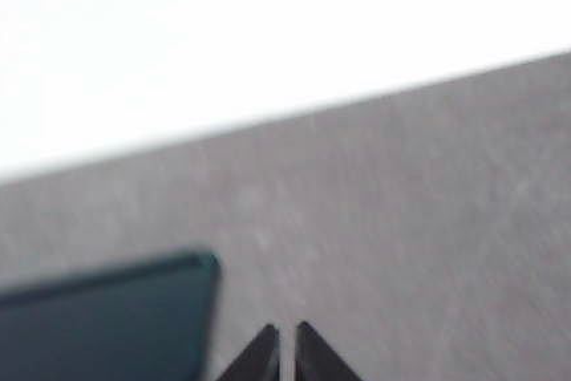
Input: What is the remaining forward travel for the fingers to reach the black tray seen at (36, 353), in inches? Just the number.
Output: 9.9
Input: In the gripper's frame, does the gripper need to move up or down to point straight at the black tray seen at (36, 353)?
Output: down
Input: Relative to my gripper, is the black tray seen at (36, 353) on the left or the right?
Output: left
